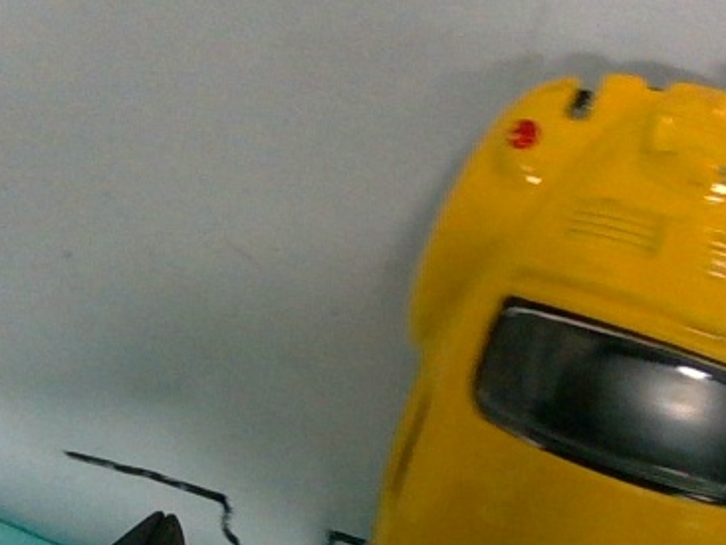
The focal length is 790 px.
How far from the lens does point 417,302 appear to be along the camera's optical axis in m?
0.09

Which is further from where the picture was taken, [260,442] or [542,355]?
[260,442]

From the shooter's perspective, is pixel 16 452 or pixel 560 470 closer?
pixel 560 470

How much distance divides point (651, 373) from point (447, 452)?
0.068 ft

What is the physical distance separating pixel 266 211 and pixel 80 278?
0.04 metres

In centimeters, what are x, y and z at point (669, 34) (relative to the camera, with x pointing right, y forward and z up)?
(3.3, 8.5, 2.5)

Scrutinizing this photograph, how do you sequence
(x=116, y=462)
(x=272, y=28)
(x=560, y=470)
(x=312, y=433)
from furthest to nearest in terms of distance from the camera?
(x=116, y=462) → (x=312, y=433) → (x=272, y=28) → (x=560, y=470)

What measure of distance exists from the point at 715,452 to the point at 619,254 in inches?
0.77

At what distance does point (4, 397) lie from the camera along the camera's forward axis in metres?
0.15

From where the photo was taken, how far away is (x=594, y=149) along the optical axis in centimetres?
7.6

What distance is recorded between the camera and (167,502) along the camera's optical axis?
0.14 metres

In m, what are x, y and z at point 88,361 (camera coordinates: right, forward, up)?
(-0.046, 0.135, -0.015)

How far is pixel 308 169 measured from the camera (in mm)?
106

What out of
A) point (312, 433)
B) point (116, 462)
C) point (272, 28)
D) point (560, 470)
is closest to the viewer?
point (560, 470)

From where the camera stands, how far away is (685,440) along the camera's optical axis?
0.219 ft

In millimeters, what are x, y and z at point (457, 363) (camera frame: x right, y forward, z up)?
(9, 75, -9)

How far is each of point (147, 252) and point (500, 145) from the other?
0.06 metres

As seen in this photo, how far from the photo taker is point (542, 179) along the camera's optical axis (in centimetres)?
7.8

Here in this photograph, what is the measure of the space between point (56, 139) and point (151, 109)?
1.8 centimetres

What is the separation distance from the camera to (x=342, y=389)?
11.7cm

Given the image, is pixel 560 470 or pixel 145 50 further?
pixel 145 50

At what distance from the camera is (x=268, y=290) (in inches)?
4.52
